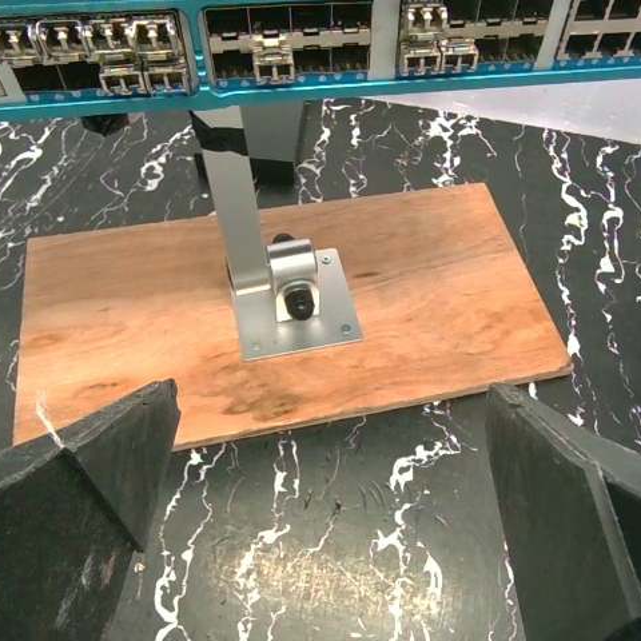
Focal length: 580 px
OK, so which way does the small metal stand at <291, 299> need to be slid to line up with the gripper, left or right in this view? right
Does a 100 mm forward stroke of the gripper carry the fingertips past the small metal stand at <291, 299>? no
